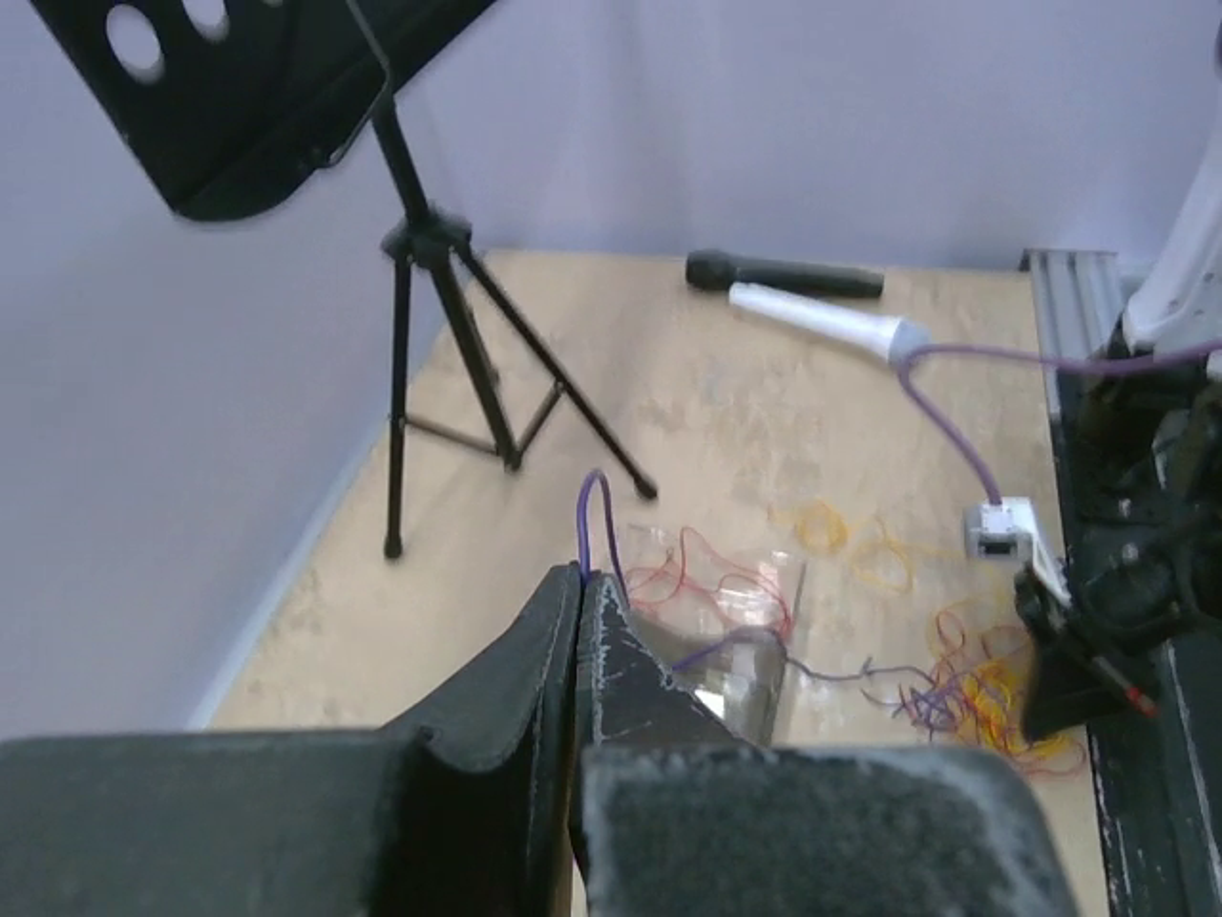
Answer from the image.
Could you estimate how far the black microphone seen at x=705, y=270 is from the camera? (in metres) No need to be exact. From the viewpoint of this photo, the black microphone seen at x=705, y=270 is 0.90 metres away.
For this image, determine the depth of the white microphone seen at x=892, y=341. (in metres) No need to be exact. The distance between the lens and the white microphone seen at x=892, y=341 is 0.78 metres.
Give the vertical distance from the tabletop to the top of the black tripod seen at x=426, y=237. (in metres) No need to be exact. The top of the black tripod seen at x=426, y=237 is 0.36 metres above the tabletop.
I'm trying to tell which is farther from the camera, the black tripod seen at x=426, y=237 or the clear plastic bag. Of the black tripod seen at x=426, y=237 and the clear plastic bag, the one farther from the camera is the clear plastic bag.
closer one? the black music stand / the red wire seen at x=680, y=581 In this photo, of the black music stand and the red wire seen at x=680, y=581, the one closer to the camera is the black music stand.
